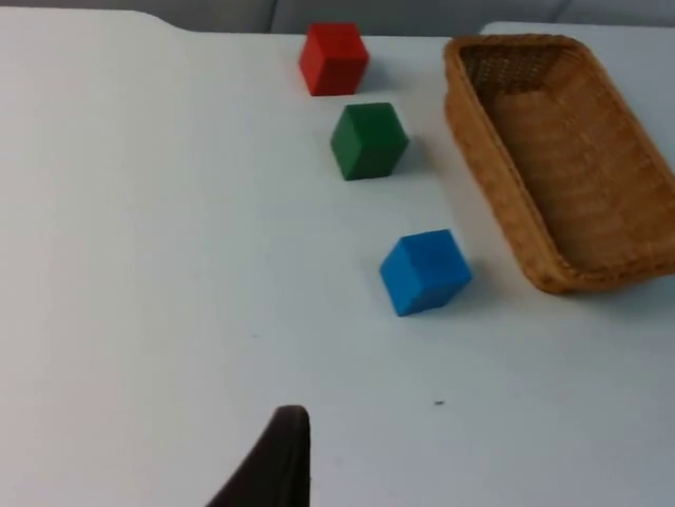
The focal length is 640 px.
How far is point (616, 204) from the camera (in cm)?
69.0
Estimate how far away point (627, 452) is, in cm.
54.2
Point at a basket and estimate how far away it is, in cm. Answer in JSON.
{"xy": [559, 148], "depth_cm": 72.1}
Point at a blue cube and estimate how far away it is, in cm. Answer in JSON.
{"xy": [424, 270], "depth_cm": 51.6}
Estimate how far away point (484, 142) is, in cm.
61.7
